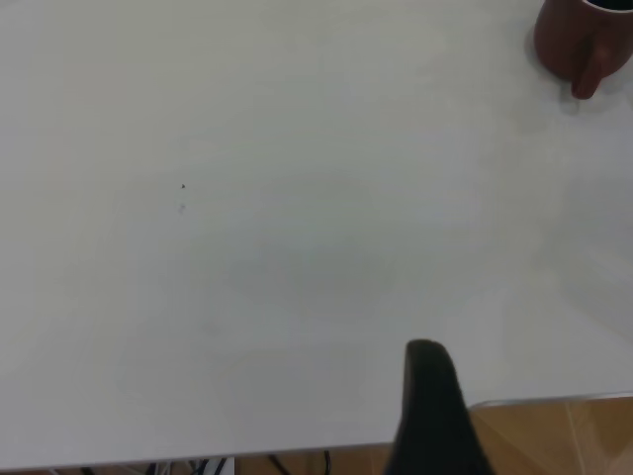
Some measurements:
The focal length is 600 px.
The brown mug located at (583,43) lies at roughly 545 mm from the camera.
